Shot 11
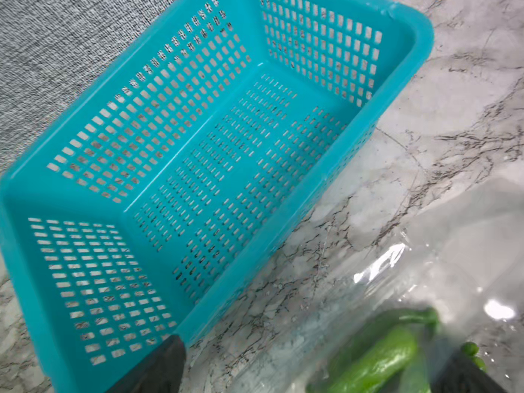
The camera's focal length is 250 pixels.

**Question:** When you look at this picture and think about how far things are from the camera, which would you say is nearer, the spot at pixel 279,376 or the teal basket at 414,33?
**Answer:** The teal basket at 414,33.

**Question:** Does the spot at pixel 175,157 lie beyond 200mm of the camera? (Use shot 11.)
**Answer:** Yes.

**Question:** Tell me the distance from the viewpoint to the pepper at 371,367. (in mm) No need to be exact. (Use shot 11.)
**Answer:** 172mm.

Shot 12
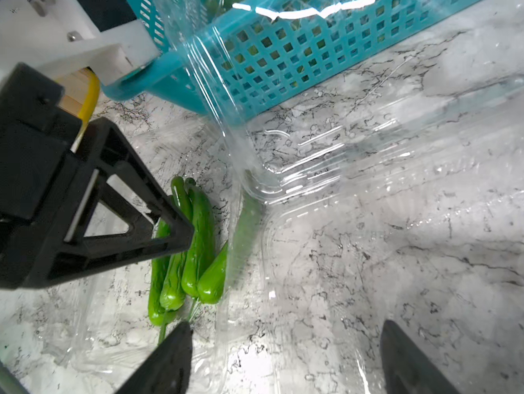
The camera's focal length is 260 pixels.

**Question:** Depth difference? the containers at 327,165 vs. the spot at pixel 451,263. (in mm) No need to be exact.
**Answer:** 63mm.

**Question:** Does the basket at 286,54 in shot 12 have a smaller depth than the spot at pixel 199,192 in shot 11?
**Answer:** Yes.

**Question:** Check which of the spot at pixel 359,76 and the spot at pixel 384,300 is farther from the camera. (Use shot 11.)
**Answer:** The spot at pixel 359,76.

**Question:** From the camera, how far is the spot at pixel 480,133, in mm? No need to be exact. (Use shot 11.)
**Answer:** 217mm.

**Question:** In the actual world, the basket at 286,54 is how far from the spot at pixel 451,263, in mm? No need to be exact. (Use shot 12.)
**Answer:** 176mm.

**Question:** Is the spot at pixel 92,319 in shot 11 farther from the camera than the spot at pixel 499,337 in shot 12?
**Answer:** Yes.

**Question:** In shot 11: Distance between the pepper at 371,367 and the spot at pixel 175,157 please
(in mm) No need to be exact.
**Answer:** 311mm.

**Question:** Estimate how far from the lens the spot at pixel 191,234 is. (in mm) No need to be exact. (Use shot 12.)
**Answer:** 174mm.

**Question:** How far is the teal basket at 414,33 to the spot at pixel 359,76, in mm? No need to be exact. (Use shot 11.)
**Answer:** 70mm.

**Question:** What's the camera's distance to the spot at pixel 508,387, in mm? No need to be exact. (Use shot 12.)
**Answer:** 122mm.

